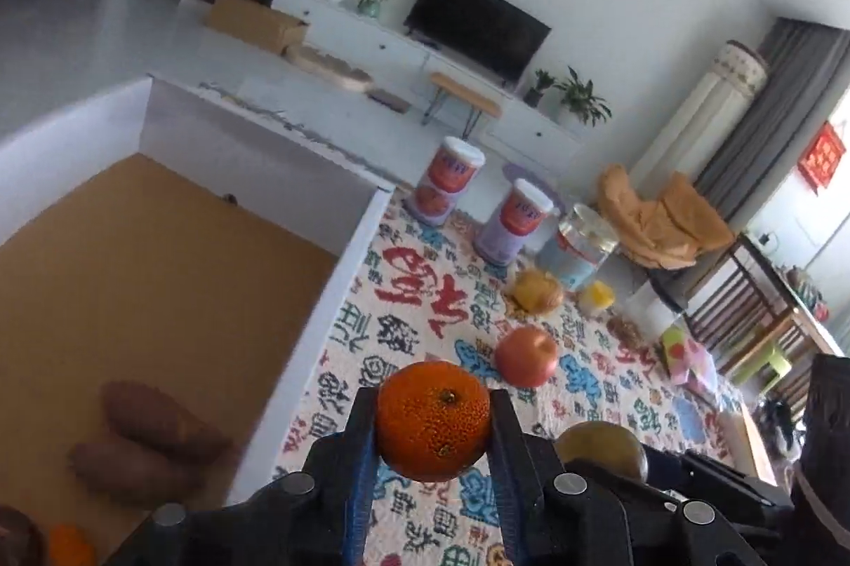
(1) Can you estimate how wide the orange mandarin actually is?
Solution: About 2.9 cm.
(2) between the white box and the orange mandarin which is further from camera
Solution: Probably the white box.
